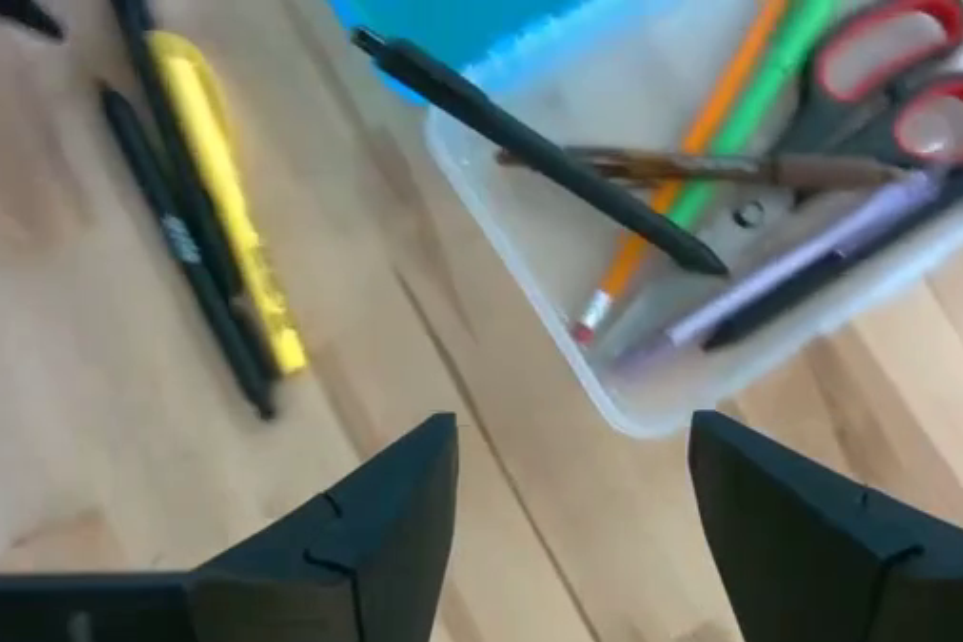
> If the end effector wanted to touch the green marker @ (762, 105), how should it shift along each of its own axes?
It needs 7.5 centimeters to the right, 5.8 centimeters up and 15.0 centimeters forward.
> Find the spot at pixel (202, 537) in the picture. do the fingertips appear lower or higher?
The fingertips are higher in the picture.
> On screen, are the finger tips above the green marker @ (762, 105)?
No.
